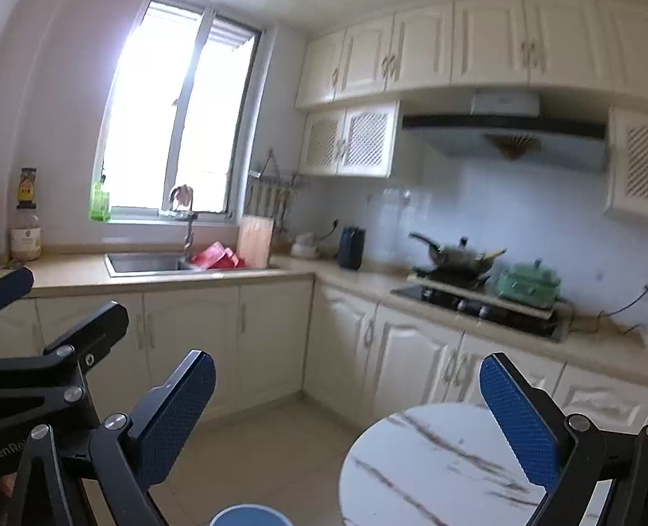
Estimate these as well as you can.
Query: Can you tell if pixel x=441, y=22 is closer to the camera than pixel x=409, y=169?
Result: yes
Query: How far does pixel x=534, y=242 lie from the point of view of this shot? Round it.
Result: The depth is 1.3 m.
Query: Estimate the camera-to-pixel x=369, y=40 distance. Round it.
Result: Pixel x=369, y=40 sits about 1.5 m away.
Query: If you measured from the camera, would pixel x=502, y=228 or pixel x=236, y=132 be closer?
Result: Closer: pixel x=502, y=228
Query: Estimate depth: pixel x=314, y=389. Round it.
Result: Around 1.6 m.
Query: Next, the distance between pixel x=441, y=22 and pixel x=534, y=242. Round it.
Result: Close to 1.2 m.
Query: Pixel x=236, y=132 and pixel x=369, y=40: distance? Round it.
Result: ~1.0 m
